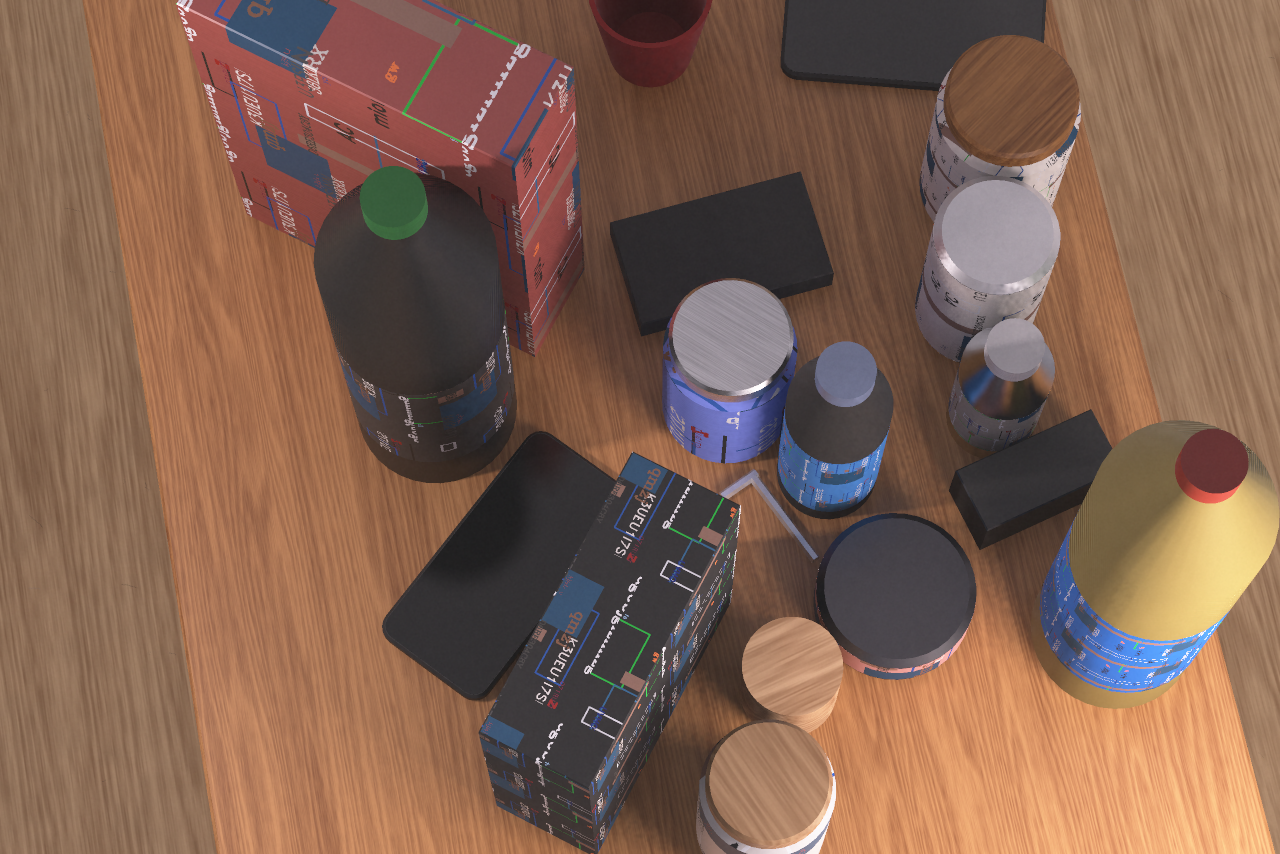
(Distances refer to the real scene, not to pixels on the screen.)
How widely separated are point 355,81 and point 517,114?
7.9 centimetres

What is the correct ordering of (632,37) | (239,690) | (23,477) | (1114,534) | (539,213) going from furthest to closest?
(23,477)
(632,37)
(239,690)
(539,213)
(1114,534)

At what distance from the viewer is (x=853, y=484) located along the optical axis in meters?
1.611

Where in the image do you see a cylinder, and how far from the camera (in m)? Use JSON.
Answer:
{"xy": [791, 673], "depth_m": 1.588}

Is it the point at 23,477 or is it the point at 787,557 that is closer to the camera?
the point at 787,557

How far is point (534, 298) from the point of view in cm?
161.9

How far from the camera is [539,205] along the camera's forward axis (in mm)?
1523

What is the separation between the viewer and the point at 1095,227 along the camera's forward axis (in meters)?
1.719

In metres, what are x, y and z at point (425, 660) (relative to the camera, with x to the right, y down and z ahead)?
(-0.115, 0.125, 1.637)

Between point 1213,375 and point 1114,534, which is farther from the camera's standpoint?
point 1213,375

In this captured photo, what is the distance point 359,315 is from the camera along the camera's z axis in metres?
1.447

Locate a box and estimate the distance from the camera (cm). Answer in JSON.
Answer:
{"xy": [612, 654], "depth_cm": 145.1}

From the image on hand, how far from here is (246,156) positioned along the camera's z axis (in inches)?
63.95

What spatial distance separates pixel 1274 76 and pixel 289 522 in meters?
1.392

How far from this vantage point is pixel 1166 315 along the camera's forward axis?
270.4 centimetres

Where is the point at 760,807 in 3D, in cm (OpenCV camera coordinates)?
(5.9, 18.5, 149.2)

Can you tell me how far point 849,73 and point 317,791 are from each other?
1.647 ft

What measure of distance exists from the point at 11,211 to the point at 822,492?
1314mm

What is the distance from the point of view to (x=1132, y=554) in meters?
1.409
